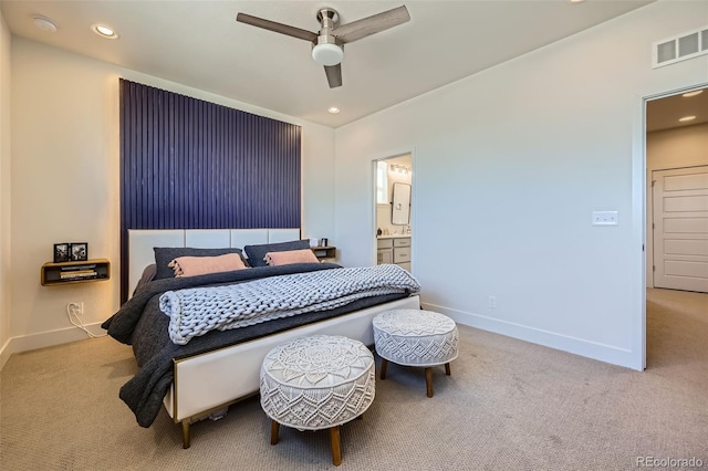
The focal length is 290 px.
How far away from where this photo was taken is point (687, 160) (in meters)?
4.78

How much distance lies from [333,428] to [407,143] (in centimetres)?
342

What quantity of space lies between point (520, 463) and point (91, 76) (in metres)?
4.60

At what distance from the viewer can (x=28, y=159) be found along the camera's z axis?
2674mm

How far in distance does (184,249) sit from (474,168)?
10.5ft

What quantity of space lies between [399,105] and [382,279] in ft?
8.82

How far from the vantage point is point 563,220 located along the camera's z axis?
2.67 metres

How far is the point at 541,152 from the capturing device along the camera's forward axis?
279 cm

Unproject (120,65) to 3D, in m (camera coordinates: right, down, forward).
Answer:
(-2.45, -1.78, 3.08)

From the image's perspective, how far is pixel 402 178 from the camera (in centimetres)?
633

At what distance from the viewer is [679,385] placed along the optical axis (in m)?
2.03

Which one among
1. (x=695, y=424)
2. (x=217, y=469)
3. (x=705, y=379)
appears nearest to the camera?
(x=217, y=469)

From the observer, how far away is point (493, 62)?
302cm

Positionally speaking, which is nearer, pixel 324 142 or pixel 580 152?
pixel 580 152

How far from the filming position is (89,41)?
105 inches

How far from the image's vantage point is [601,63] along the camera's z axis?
8.03 ft

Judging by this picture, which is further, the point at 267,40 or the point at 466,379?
the point at 267,40

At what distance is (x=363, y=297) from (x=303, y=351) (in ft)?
2.54

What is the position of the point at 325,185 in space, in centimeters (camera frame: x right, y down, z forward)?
(-47, -84, 489)

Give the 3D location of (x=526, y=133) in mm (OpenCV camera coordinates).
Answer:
(1690, -1005, 2889)

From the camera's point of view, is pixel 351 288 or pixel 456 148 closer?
pixel 351 288

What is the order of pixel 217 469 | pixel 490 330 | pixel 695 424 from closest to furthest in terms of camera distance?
1. pixel 217 469
2. pixel 695 424
3. pixel 490 330

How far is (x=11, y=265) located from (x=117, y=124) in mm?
1615
